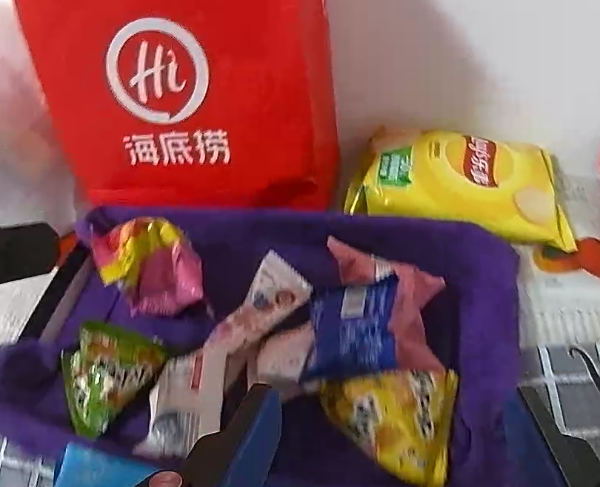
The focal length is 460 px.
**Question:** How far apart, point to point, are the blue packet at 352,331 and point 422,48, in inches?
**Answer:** approx. 11 in

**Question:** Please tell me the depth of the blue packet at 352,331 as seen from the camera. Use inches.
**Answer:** approx. 9 in

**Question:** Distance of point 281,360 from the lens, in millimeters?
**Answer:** approx. 258 mm

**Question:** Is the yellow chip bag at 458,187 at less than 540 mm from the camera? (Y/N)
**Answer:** Y

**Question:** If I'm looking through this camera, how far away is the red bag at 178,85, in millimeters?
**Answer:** approx. 304 mm

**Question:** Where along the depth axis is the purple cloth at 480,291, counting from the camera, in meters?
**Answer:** approx. 0.28 m

